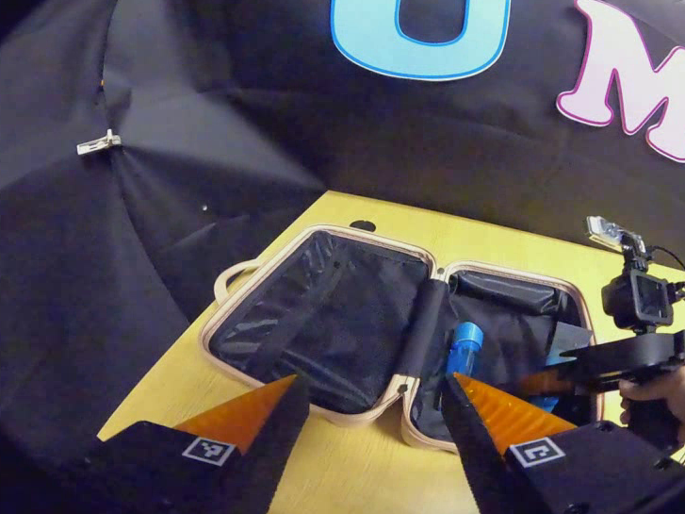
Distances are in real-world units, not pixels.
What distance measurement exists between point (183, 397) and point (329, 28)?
663 millimetres

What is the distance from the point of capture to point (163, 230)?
64.3 centimetres

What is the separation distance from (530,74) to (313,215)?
1.831 ft

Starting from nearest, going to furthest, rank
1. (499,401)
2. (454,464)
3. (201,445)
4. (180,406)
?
(201,445) < (499,401) < (454,464) < (180,406)

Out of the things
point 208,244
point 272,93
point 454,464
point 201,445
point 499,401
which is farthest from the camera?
point 208,244

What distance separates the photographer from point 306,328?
357mm

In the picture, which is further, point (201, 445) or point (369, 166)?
point (369, 166)

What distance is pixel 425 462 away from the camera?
0.254 metres

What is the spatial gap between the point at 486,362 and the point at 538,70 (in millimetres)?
520

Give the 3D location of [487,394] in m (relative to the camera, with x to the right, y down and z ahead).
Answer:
(0.063, 0.073, 0.114)

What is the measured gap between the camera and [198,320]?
1.392 ft

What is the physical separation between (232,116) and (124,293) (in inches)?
19.99

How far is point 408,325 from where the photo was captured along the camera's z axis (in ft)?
1.163

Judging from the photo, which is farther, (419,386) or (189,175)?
(189,175)

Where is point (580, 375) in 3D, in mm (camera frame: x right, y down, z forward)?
(193, 118, 178)

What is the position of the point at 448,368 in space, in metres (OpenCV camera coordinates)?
(0.130, 0.162, 0.348)

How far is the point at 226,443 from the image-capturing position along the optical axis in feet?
0.260

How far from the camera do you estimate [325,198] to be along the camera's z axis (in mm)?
762

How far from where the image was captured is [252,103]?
554 millimetres

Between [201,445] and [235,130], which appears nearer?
[201,445]

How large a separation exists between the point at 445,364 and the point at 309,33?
2.068ft

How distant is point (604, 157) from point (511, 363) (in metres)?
0.465

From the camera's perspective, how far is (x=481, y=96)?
0.399 meters
